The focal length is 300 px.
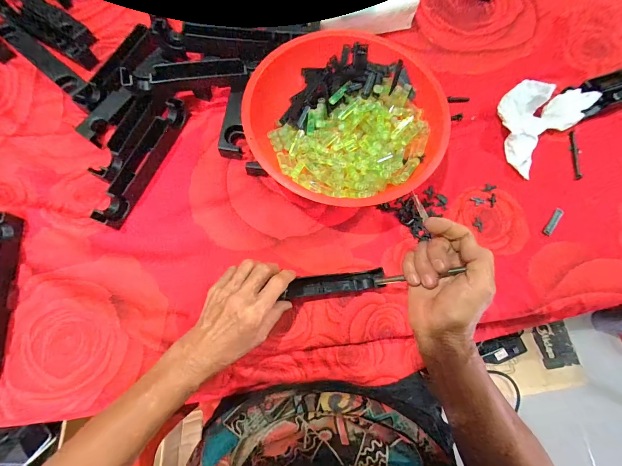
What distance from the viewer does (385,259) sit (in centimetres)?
39.4

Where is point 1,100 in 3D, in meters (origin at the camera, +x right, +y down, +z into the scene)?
(-0.466, -0.200, 0.447)

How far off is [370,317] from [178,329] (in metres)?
0.232

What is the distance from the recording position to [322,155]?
402 millimetres

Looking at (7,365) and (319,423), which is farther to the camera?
(7,365)

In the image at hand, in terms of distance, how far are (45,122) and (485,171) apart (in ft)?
2.116

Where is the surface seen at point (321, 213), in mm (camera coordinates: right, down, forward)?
(14, -26, 395)

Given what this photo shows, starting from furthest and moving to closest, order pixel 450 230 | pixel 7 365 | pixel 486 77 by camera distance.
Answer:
pixel 486 77 → pixel 7 365 → pixel 450 230

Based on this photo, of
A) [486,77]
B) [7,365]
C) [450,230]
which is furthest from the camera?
[486,77]

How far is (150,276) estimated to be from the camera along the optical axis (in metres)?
0.368

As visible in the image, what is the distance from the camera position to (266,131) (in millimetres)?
401

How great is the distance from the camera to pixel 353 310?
1.227 ft

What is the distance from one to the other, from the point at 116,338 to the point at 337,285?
27.0 centimetres

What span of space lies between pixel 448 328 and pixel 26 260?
0.492 meters

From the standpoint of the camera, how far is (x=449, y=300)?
268mm

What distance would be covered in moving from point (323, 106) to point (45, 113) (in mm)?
409

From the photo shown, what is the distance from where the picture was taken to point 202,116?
0.448 metres

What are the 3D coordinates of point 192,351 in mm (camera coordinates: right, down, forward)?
(-117, 117, 294)

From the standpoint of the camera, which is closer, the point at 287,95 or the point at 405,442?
the point at 405,442

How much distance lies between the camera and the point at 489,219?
41.3cm

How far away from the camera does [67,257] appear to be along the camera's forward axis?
36.9 centimetres

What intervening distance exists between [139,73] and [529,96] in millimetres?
545
